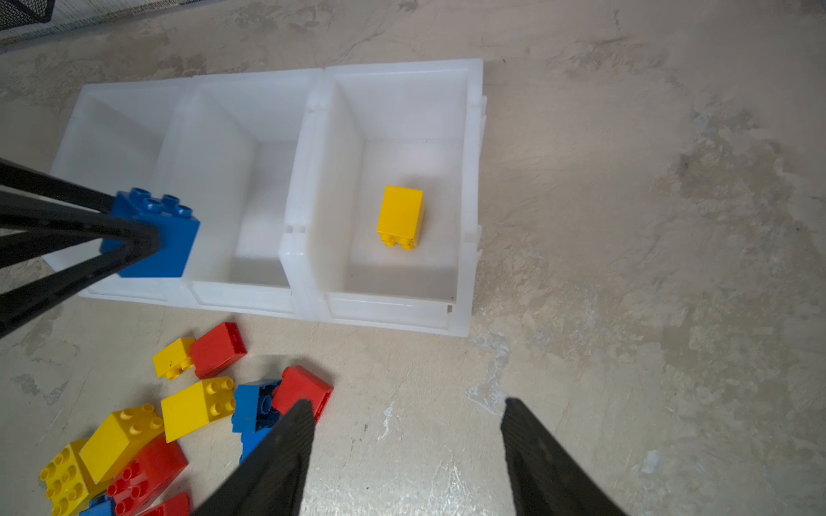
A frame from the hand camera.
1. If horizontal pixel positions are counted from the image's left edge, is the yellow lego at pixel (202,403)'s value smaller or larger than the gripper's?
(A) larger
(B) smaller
(B) smaller
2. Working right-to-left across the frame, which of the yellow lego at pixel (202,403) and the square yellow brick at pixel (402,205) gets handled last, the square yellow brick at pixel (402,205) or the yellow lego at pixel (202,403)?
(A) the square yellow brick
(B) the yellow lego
(B) the yellow lego
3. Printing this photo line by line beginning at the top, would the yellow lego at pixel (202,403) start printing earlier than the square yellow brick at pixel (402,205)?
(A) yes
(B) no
(B) no
